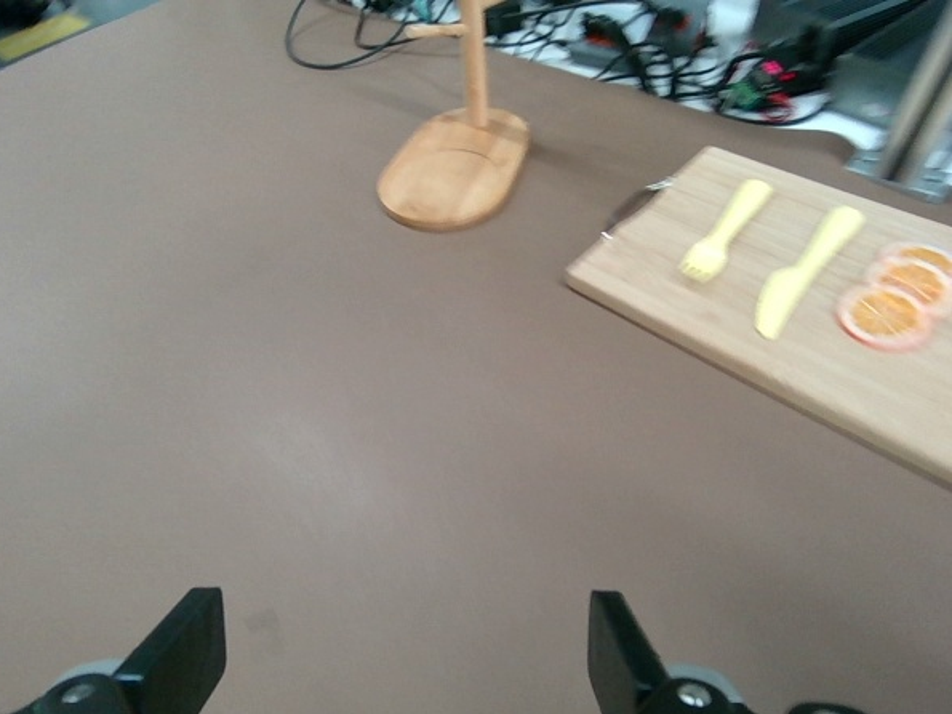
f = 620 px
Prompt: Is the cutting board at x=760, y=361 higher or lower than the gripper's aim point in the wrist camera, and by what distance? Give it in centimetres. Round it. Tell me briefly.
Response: Moving 6 cm up aligns it.

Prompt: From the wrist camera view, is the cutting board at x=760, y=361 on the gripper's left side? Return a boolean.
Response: false

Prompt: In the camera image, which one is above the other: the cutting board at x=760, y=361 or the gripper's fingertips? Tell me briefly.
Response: In the camera image, the cutting board at x=760, y=361 is above the gripper's fingertips.

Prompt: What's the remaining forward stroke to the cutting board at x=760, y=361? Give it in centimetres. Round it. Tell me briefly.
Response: 30 cm forward.

